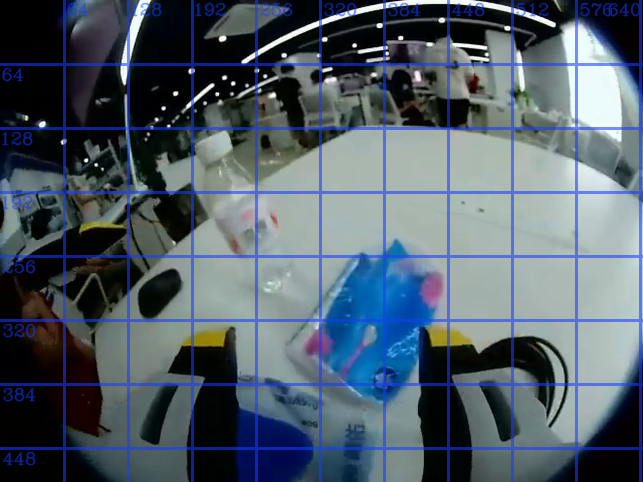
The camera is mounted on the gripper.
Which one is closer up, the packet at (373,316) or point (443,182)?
The packet at (373,316)
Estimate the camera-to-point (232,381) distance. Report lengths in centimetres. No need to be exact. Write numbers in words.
Seven centimetres
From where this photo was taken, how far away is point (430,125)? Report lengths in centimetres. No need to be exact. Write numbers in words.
One hundred eighty-three centimetres
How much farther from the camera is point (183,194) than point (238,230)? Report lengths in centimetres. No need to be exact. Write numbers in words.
One hundred twenty-six centimetres
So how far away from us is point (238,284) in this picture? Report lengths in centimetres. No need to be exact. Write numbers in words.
Twenty-six centimetres
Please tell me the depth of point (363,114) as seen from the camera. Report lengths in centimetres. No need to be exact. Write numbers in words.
Two hundred eighty-seven centimetres
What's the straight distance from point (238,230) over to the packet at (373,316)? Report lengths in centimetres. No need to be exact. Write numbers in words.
Thirteen centimetres
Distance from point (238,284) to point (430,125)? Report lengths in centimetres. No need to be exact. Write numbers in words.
Two hundred thirty-five centimetres
